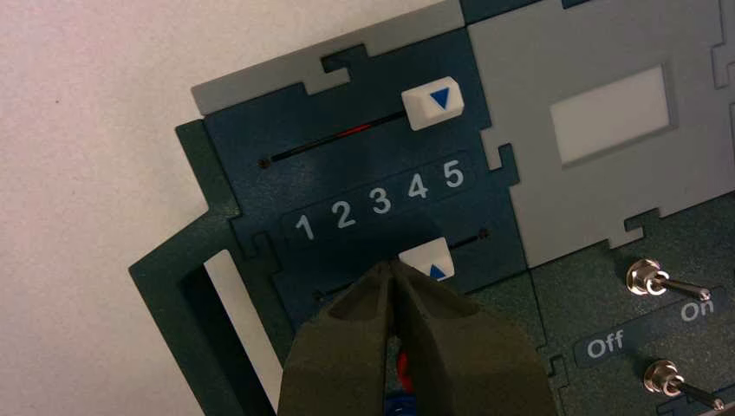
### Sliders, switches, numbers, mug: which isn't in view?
Mug

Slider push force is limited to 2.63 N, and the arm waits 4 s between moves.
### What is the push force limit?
2.63 N

### Pixel <367, 328> and the bottom slider at pixel <426, 258>: how much farther off is the second one? Tell me briefly.
Close to 2.4 in.

### Length of the straight line joining pixel <716, 253> and the bottom slider at pixel <426, 258>? Tell me briefly.
Close to 5.3 in.

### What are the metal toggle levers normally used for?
They are used to switch something on or off.

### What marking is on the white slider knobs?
Each white knob has a blue triangle on it.

